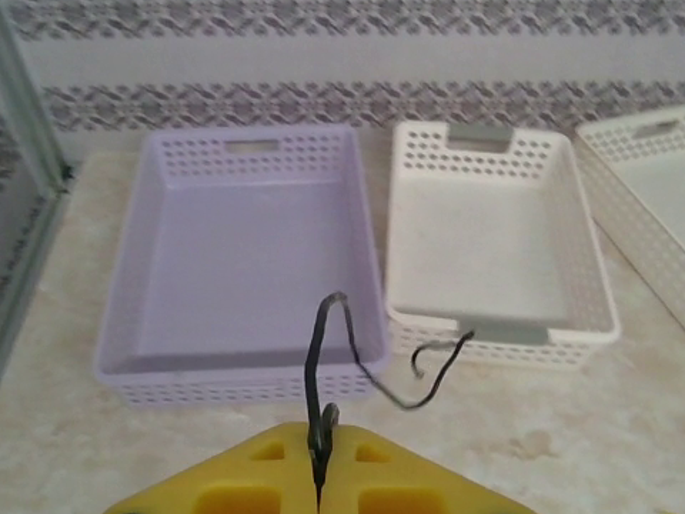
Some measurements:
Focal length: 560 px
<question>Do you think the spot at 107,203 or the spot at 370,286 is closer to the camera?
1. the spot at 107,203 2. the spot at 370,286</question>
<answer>2. the spot at 370,286</answer>
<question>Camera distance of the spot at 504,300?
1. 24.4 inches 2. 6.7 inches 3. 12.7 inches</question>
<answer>1. 24.4 inches</answer>
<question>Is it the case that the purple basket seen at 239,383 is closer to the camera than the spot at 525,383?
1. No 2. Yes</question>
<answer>2. Yes</answer>
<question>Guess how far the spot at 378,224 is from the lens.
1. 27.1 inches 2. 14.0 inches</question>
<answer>1. 27.1 inches</answer>
